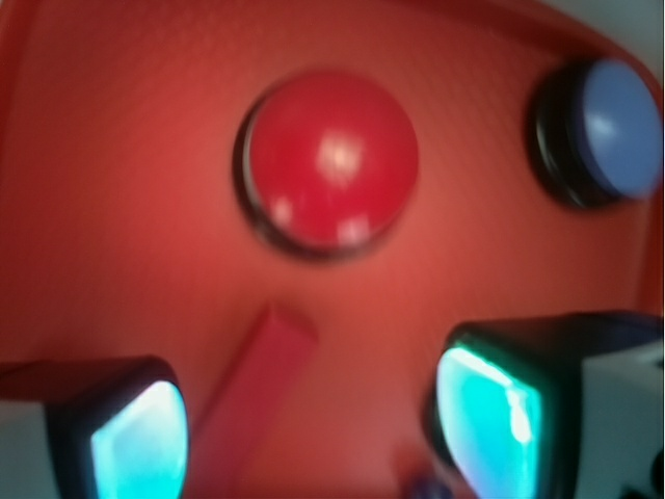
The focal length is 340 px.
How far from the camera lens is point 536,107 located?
0.592ft

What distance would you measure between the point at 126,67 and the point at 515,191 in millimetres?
213

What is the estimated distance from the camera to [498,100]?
0.180m

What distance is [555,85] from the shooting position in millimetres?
170

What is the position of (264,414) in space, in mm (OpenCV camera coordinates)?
(-25, 78, 166)

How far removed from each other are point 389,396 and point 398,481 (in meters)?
0.055

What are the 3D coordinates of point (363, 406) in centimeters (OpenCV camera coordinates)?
(2.6, 8.4, 18.6)

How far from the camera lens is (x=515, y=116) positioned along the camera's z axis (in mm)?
182

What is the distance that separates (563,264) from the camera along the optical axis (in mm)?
195

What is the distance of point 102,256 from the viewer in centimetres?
16.4

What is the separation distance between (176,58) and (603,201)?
0.769 ft

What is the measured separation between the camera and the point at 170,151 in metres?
0.165

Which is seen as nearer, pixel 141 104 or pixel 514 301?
pixel 141 104

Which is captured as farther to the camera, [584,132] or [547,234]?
[547,234]

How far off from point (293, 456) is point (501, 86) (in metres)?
0.232

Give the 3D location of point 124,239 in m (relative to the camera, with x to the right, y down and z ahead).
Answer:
(-0.094, -0.007, 0.165)

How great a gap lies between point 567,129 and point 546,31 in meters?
0.064

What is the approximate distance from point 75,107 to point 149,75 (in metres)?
0.039

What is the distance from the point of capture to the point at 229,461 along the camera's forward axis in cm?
16.6

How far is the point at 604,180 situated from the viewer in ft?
0.521

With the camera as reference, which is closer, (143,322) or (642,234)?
(143,322)
